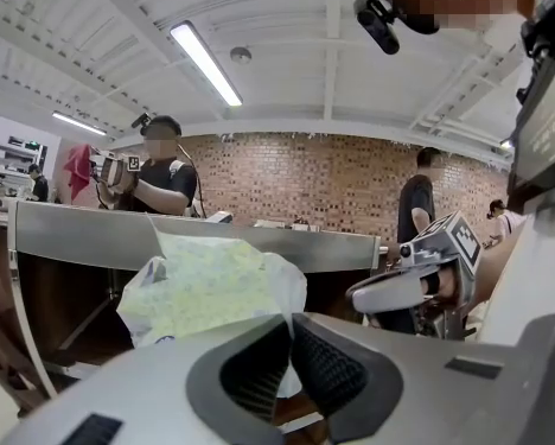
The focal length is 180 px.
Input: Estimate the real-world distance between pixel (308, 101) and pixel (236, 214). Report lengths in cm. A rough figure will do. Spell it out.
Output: one hundred eighty-three centimetres
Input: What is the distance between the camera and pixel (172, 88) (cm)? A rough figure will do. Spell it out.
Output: one hundred eighty-seven centimetres
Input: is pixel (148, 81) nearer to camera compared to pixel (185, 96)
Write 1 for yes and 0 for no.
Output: 1
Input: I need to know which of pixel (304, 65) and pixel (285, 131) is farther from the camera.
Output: pixel (285, 131)
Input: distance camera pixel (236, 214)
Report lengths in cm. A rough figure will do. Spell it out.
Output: two hundred thirty-seven centimetres
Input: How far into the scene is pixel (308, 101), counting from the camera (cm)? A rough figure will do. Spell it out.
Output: two hundred sixteen centimetres
